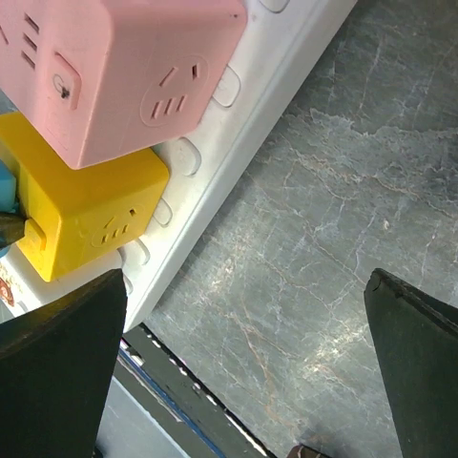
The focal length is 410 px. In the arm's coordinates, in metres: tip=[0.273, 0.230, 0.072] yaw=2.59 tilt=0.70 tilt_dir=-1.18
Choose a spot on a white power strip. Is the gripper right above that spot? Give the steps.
White power strip: at (292, 26)
Where the gripper would land: (324, 209)
Offset right in the image ≈ -0.005 m
Offset up in the image ≈ 0.080 m
Image right, in the arm's axes = (cos(yaw), sin(yaw)) = (cos(2.59), sin(2.59)) = (-0.852, 0.524)
Image up, in the arm's axes = (-sin(yaw), cos(yaw)) = (-0.524, -0.852)
Move = offset right × image right + offset up × image up = -0.005 × (-0.852, 0.524) + 0.080 × (-0.524, -0.852) = (-0.038, -0.071) m
Goal = tip + move = (0.273, 0.230) + (-0.038, -0.071) = (0.235, 0.159) m
Length of the move = √((-0.038)² + (-0.071)²) = 0.081 m
Lined up (within 0.02 m)? 0.081 ≥ 0.02, so no
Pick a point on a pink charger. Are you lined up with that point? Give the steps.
Pink charger: at (107, 67)
Where the gripper would land: (324, 209)
Offset right in the image ≈ -0.030 m
Offset up in the image ≈ 0.072 m
Image right, in the arm's axes = (cos(yaw), sin(yaw)) = (cos(2.59), sin(2.59)) = (-0.852, 0.524)
Image up, in the arm's axes = (-sin(yaw), cos(yaw)) = (-0.524, -0.852)
Move = offset right × image right + offset up × image up = -0.030 × (-0.852, 0.524) + 0.072 × (-0.524, -0.852) = (-0.012, -0.077) m
Goal = tip + move = (0.273, 0.230) + (-0.012, -0.077) = (0.261, 0.153) m
Length of the move = √((-0.012)² + (-0.077)²) = 0.078 m
Lined up (within 0.02 m)? 0.078 ≥ 0.02, so no
